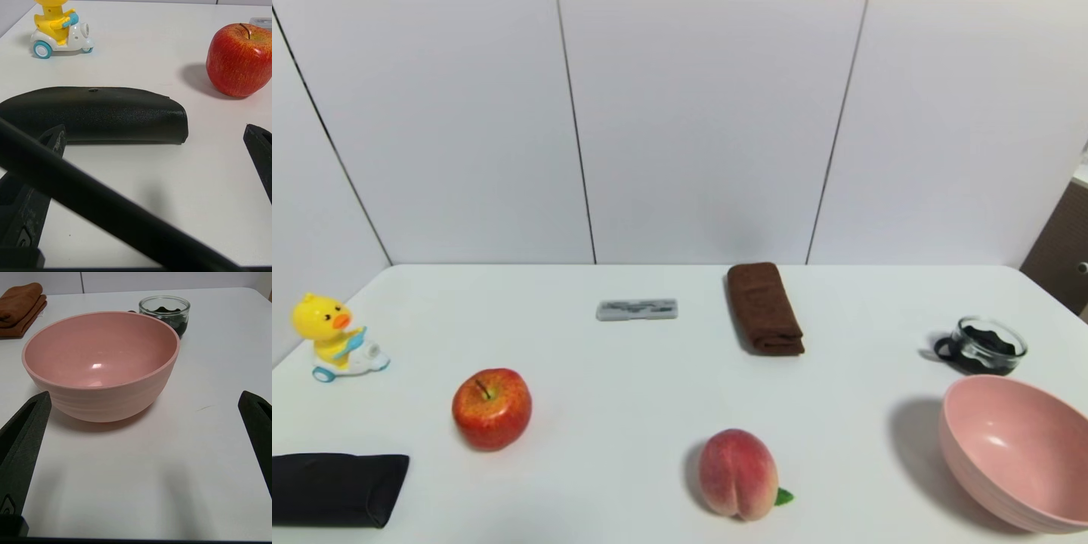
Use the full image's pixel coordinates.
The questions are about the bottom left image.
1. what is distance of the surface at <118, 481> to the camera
approximately 213 millimeters
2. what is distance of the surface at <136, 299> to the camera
approximately 548 millimeters
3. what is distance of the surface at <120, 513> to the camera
approximately 192 millimeters
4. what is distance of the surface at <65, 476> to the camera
approximately 216 millimeters
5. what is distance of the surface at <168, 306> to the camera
approximately 391 millimeters
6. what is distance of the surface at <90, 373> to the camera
approximately 313 millimeters
